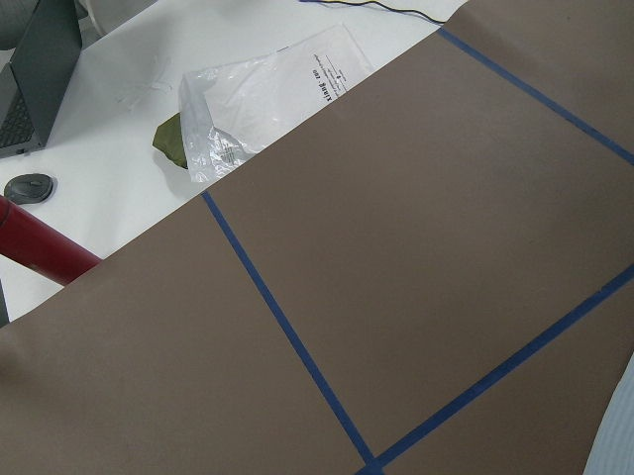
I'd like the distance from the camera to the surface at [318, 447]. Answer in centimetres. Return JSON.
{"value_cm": 43.9}

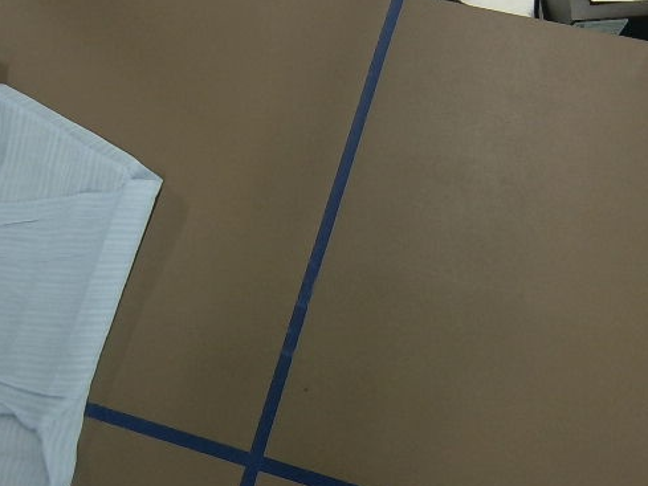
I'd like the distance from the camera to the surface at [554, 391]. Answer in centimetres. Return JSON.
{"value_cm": 43.6}

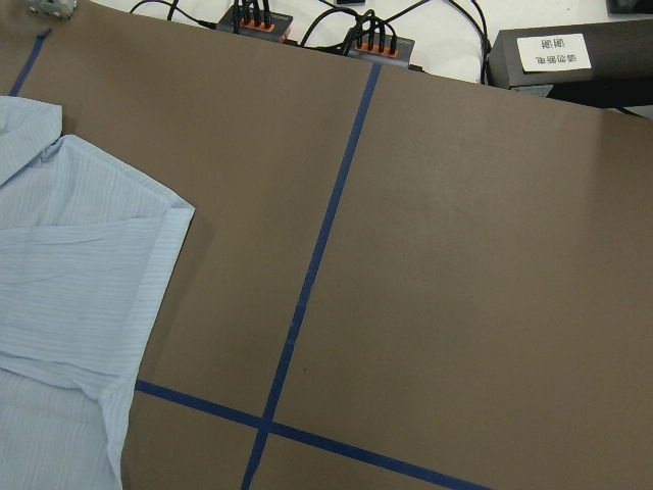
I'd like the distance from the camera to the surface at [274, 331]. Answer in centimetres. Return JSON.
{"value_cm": 45.7}

